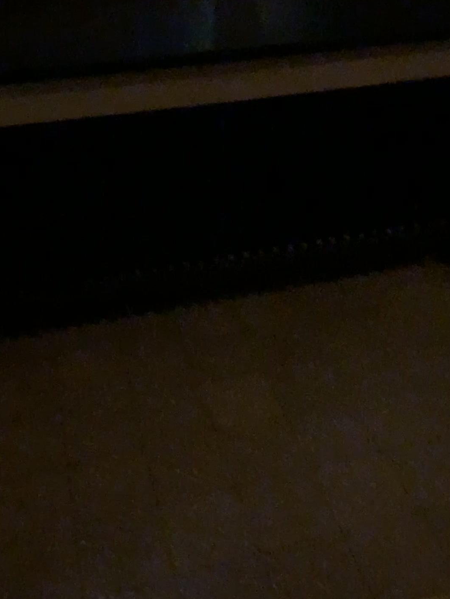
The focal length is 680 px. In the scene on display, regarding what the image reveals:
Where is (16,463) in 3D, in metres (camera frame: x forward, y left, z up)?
(1.77, 0.55, -0.43)

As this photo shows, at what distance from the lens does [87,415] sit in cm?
191

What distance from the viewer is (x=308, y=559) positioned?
152 cm

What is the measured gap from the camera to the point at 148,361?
210cm

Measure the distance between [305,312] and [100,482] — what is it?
0.93 meters

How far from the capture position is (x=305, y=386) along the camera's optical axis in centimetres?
199

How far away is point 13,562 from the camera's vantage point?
5.01ft

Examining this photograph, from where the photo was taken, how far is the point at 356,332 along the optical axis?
220 cm

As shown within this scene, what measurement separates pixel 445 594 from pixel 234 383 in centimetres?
83

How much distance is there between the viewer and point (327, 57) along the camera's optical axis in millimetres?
1785

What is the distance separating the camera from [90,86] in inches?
63.6

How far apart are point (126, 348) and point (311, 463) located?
73 cm

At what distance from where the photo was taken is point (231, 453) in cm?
178

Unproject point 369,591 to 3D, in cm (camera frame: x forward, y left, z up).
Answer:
(145, -31, -63)

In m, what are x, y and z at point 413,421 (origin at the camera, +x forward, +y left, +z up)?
(1.85, -0.52, -0.34)
